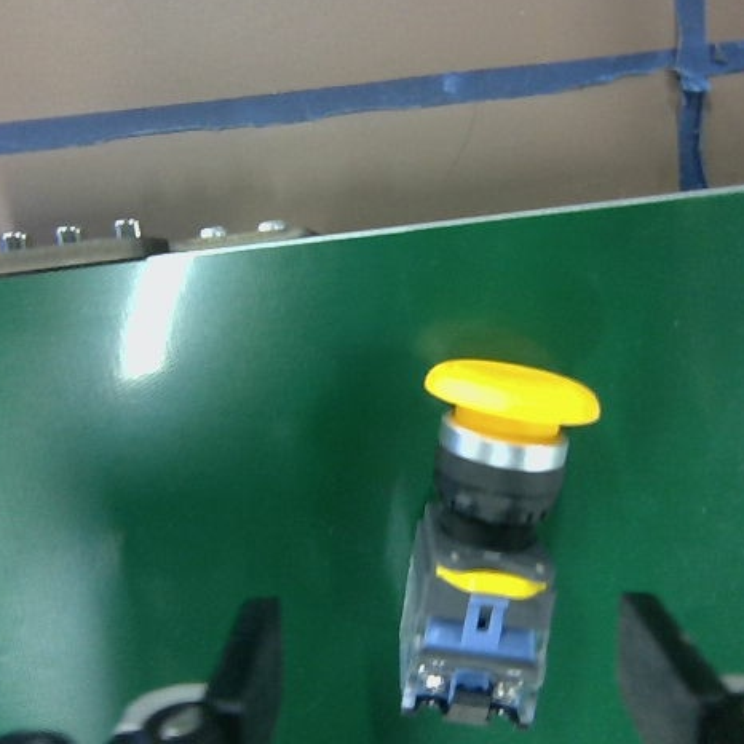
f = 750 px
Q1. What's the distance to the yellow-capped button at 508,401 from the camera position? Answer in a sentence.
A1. That's 17.6 centimetres.

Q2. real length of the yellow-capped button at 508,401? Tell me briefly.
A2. Probably 4.2 centimetres.

